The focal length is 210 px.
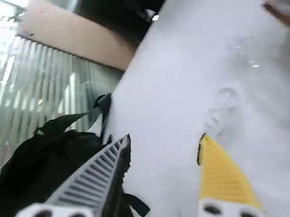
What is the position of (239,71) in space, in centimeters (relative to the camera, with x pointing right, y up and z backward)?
(10.7, 3.8, -22.4)

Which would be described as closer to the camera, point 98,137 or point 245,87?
point 245,87

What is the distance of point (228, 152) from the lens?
0.701 ft

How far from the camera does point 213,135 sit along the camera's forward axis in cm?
23.0

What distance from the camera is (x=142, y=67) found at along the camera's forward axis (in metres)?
0.360

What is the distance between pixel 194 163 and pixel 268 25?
6.62 inches

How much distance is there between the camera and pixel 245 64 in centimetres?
22.0

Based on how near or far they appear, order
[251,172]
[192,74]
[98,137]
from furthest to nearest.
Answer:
[98,137] > [192,74] > [251,172]

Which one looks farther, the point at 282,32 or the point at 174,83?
the point at 174,83

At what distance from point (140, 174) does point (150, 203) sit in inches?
1.68

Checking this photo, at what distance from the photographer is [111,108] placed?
40.9 cm

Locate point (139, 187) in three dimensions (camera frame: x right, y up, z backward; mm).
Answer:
(-3, -117, -299)

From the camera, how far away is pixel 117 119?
0.384 meters

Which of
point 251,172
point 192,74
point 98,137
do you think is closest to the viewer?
point 251,172

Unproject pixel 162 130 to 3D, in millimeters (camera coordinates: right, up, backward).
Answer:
(30, -33, -289)

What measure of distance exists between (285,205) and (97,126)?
1.113 feet

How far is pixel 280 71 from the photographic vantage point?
194 mm

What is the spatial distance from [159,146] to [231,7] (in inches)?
7.82

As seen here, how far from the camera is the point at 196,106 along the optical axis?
256 mm

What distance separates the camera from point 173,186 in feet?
0.837

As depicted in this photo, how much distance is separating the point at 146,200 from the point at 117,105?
18.0 cm

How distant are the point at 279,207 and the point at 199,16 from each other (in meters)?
0.240

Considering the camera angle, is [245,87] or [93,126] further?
[93,126]
